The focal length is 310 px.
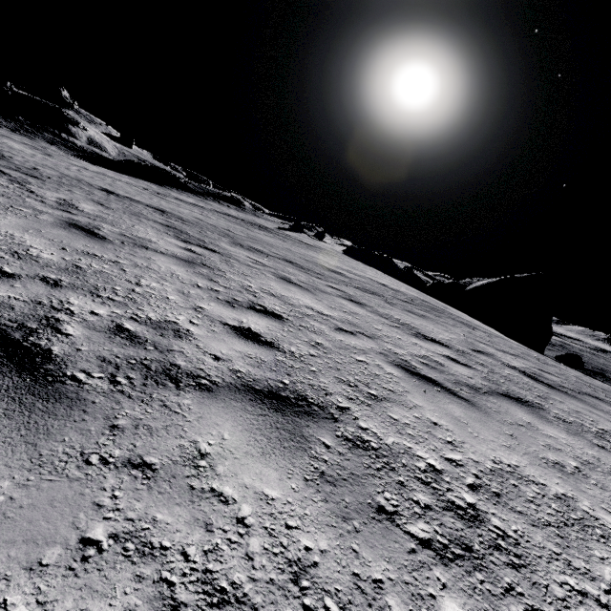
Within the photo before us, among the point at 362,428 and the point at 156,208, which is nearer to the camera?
the point at 362,428

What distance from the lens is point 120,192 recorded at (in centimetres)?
1360

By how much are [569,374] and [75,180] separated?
1806 centimetres

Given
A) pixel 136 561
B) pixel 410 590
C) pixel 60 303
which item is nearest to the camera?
pixel 136 561

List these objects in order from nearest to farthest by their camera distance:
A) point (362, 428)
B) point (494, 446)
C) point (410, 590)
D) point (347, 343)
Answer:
point (410, 590)
point (362, 428)
point (494, 446)
point (347, 343)

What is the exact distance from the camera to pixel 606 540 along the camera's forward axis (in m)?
2.12

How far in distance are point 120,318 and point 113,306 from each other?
0.25 metres

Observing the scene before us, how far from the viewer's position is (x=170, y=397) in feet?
6.31

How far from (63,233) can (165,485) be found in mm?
4664

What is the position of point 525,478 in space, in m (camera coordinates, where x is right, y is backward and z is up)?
(1.82, -2.53, -1.43)

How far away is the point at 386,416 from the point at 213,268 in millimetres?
4291

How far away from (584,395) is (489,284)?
78.6 feet

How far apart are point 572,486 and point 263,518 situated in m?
2.93

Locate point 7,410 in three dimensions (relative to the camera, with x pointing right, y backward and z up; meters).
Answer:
(-1.40, -1.43, -0.49)

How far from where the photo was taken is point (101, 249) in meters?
4.39

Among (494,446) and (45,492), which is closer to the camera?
(45,492)

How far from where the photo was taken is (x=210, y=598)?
1.04 metres

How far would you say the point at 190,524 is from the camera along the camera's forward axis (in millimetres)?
1240

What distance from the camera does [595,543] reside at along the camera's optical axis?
2.05 meters

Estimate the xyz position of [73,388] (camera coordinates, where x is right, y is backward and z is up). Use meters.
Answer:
(-1.30, -1.71, -0.46)

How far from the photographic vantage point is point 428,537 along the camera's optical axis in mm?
1601

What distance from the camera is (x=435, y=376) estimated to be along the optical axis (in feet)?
14.2

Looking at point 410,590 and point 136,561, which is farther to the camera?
point 410,590
